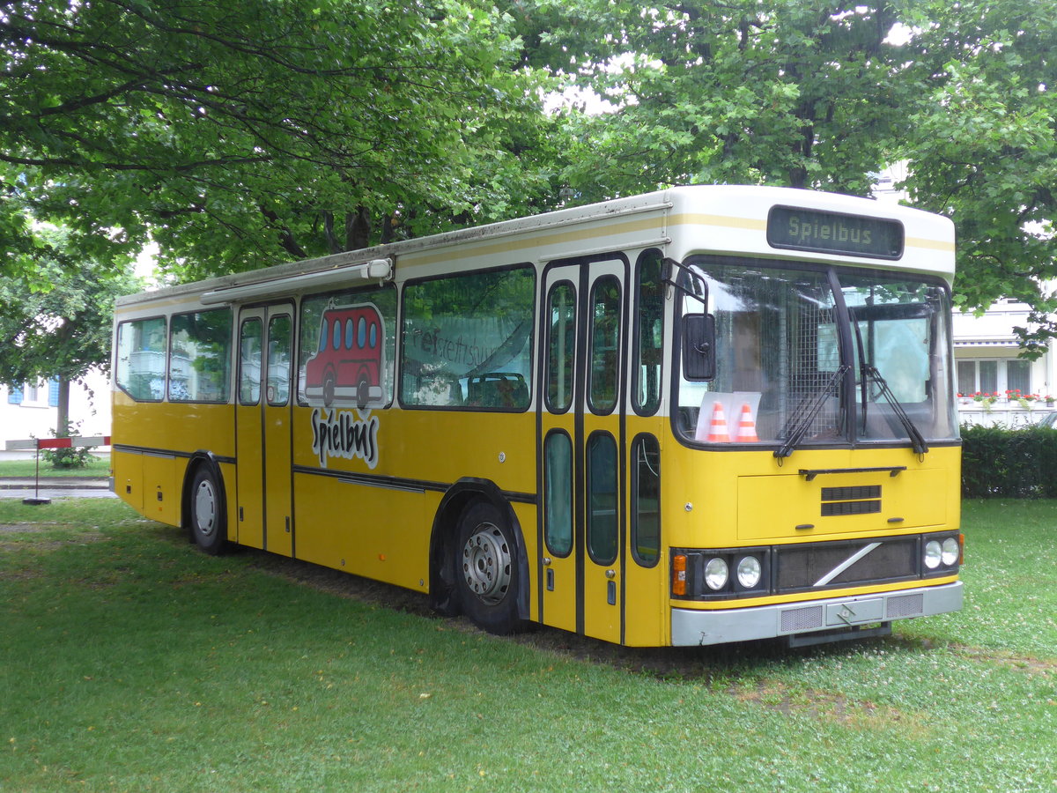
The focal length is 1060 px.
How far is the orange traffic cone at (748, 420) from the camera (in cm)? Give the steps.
Opposite edges: (746, 403), (746, 442)
Actual size ≈ 24.9 cm
Apparent size = 442 − 403 = 39 px
Depth = focal length × actual size ÷ apparent size = 1060 × 24.9 ÷ 39 = 676.8 cm
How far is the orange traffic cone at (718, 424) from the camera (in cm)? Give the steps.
Opposite edges: (718, 401), (718, 442)
Actual size ≈ 25.3 cm
Apparent size = 442 − 401 = 41 px
Depth = focal length × actual size ÷ apparent size = 1060 × 25.3 ÷ 41 = 654.1 cm
